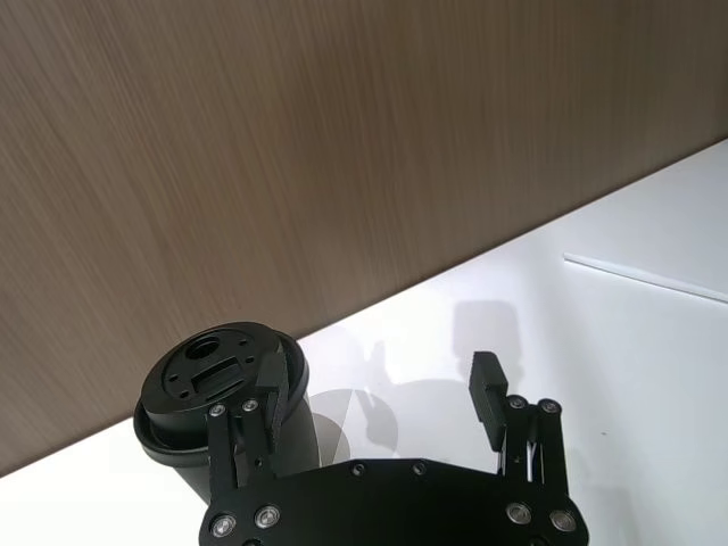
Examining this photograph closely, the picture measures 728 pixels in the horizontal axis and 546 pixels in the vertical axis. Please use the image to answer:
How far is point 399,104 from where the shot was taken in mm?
374

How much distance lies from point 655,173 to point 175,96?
0.560m

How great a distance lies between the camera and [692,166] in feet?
1.801

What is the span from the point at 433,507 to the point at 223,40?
12.17 inches

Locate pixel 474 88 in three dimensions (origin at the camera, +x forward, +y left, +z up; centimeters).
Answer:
(39.8, -10.0, 16.7)

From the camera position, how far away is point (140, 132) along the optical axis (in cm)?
29.9

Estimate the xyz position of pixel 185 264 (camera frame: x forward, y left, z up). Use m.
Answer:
(0.349, 0.138, 0.008)

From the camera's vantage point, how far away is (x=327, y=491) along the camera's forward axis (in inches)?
4.50

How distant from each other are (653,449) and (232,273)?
12.31 inches

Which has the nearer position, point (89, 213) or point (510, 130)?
point (89, 213)

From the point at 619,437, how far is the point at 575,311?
0.125 metres

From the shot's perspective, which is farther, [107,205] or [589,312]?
[589,312]

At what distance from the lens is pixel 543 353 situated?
12.82 inches

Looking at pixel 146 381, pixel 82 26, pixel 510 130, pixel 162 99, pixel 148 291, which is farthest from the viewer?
pixel 510 130

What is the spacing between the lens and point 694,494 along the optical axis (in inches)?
8.91

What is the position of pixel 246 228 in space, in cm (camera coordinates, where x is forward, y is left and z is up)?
(35.9, 9.3, 3.8)

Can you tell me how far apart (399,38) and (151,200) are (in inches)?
8.93

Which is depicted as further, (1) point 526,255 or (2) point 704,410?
(1) point 526,255

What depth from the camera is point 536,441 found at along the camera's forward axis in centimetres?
14.3

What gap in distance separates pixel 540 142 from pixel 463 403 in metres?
0.299

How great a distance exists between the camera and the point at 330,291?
1.368 ft

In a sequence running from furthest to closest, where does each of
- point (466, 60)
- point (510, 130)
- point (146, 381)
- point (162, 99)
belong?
point (510, 130) > point (466, 60) > point (162, 99) > point (146, 381)

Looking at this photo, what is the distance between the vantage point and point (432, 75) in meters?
0.376
